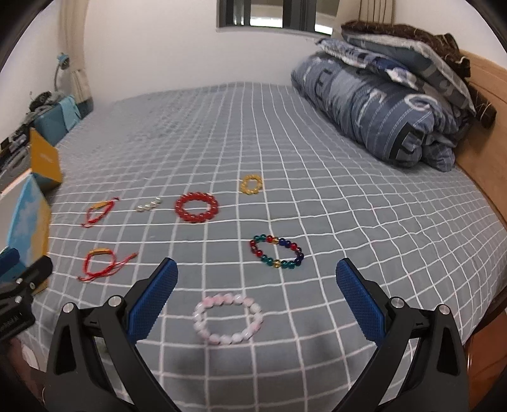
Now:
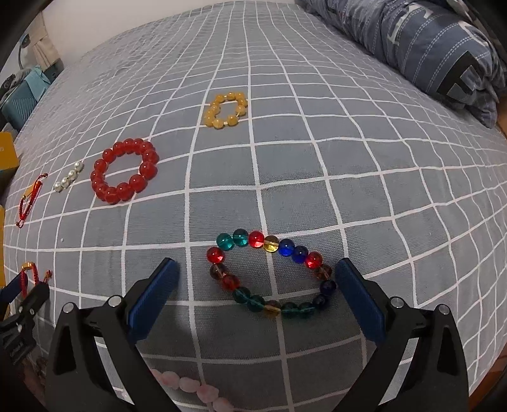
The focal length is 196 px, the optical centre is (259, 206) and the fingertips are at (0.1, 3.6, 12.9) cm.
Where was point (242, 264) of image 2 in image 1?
[264, 247]
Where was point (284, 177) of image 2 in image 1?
[281, 217]
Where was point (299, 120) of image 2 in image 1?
[288, 192]
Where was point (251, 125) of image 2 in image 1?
[265, 194]
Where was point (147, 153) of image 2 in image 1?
[212, 201]
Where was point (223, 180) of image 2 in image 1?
[253, 217]
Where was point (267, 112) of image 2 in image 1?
[273, 187]
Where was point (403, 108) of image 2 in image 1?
[352, 178]
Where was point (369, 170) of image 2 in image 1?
[322, 213]
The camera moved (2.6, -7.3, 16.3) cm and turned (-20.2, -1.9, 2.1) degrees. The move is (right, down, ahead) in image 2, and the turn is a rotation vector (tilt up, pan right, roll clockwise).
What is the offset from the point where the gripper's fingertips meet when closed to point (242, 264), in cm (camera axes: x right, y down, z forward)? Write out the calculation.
Same point in image 1: (264, 247)
Lens distortion: small
With the camera's turn undone = (264, 247) rotated by (20.2, 1.9, -2.1) degrees = (271, 177)
Shift in y = 177 - 264 = -87 px
Pixels from centre = 177 - 206 = -29 px
Depth = (focal length * move down - pixels from centre * move ahead) / shift = (196 * (-7.3) - (-29) * 16.3) / (-87) = (-1430.8 - (-472.7)) / (-87) = -958.1 / (-87) = 11.0 cm
Right of the camera ≈ -1.0 cm
Down from the camera ≈ 3.4 cm
Offset = (right, down, depth) - fingertips = (-1.0, 3.4, 11.0) - (0.1, 3.6, 12.9) = (-1.1, -0.2, -1.9) cm
Between the fingers? yes
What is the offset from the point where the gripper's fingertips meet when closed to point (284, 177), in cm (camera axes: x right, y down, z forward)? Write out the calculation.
Same point in image 1: (281, 217)
Lens distortion: small
With the camera's turn undone = (281, 217) rotated by (20.2, 1.9, -2.1) degrees = (288, 145)
Shift in y = 145 - 177 = -32 px
Pixels from centre = 145 - 206 = -61 px
Depth = (focal length * move down - pixels from centre * move ahead) / shift = (196 * (-7.3) - (-61) * 16.3) / (-32) = (-1430.8 - (-994.3)) / (-32) = -436.5 / (-32) = 13.6 cm
Right of the camera = (x - centre x) * depth / focal length = (284 - 259) * 13.6 / 196 = 1.7 cm
Down from the camera = (y - centre y) * depth / focal length = (177 - 206) * 13.6 / 196 = -2.0 cm
Offset = (right, down, depth) - fingertips = (1.7, -2.0, 13.6) - (0.1, 3.6, 12.9) = (1.6, -5.6, 0.7) cm
Between the fingers? no
